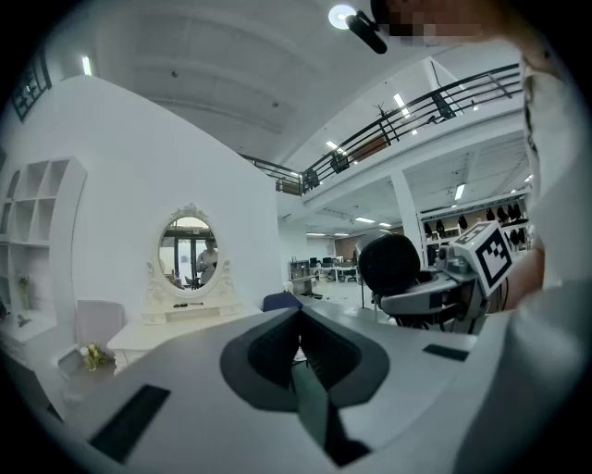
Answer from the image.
**Give an estimate of the distance between pixel (190, 300) and pixel (284, 298). (in meters)**
Approx. 0.80m

**From the camera, how far is pixel (230, 160) (meters)?**
Approx. 1.20m

**Identify the one closer to the camera: pixel (284, 298) or pixel (191, 242).**
Pixel (191, 242)

**Tell me how far into the scene pixel (345, 148) sits, measured from the camera. (in meters)**
Approx. 3.20m

